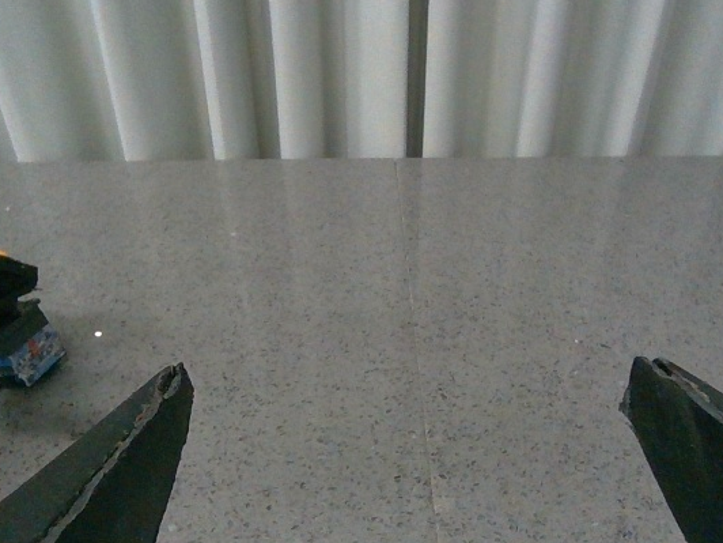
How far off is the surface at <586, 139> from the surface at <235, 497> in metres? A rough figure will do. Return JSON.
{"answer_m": 0.61}

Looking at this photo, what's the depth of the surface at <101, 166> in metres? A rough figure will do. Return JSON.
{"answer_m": 0.63}

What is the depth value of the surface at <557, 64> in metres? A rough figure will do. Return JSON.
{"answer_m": 0.62}

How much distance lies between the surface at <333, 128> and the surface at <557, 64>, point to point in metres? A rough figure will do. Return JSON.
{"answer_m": 0.27}

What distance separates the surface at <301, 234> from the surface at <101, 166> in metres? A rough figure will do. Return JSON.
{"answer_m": 0.30}

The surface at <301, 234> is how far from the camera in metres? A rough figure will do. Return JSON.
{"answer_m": 0.49}

